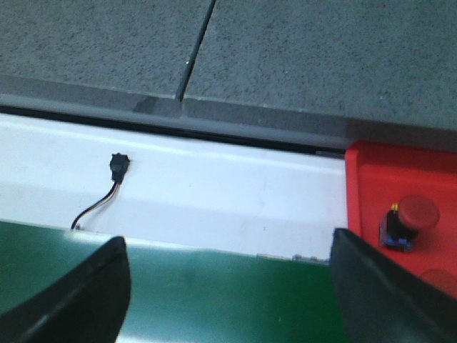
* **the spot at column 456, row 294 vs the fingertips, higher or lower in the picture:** Lower
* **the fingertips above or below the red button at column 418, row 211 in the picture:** Below
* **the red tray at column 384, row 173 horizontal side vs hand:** Right
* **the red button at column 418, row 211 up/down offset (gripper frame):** Down by 9.6 cm
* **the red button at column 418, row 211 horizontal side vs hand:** Right
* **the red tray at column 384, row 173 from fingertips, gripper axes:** Right by 19.8 cm, then down by 10.1 cm, then forward by 32.5 cm
